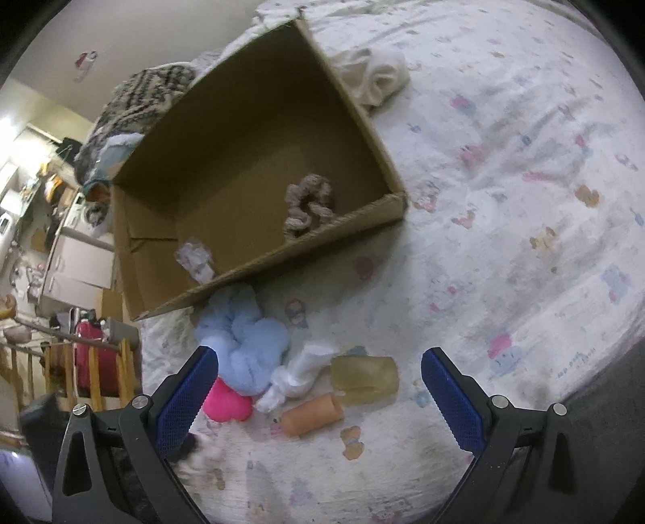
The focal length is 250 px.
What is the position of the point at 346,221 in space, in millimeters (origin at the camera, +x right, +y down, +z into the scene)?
(14, -31, 130)

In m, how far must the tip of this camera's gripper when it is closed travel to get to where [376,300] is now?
0.068

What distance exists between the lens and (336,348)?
0.552ft

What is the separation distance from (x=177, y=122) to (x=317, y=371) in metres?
0.272

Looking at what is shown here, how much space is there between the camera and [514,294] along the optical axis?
126 mm

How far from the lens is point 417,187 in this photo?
0.654 ft

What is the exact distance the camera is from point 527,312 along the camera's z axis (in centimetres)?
11.9

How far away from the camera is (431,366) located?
9.5 centimetres

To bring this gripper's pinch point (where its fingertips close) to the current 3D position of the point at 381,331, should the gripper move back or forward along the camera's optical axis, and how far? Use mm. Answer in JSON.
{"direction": "forward", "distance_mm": 40}

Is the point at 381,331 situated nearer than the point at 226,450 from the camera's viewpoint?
Yes

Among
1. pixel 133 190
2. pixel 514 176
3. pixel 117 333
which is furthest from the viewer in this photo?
pixel 117 333

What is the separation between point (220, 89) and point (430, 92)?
22.6 cm

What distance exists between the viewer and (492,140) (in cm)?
16.7

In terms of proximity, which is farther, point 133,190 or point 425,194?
point 133,190

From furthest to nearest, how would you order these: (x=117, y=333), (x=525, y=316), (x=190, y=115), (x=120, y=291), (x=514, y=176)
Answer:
(x=120, y=291), (x=117, y=333), (x=190, y=115), (x=514, y=176), (x=525, y=316)

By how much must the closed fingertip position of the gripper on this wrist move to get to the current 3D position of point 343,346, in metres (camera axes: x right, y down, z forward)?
(0.016, 0.014, 0.054)

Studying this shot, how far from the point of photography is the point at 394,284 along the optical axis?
0.175 meters

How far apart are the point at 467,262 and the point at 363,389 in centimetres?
11.5

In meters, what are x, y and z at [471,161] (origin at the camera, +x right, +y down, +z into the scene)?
(0.140, -0.110, 0.180)

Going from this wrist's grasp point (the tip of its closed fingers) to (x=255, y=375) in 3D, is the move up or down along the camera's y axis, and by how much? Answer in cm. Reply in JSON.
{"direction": "down", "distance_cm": 3.9}

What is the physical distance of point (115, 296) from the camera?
169.3 centimetres

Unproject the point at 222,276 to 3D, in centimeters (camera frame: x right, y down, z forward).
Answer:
(-6.5, -0.2, 15.7)

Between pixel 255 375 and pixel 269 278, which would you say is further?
pixel 269 278

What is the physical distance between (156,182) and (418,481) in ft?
1.380

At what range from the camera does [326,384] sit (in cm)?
18.1

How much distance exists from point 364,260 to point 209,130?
0.224 metres

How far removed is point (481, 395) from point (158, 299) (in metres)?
0.310
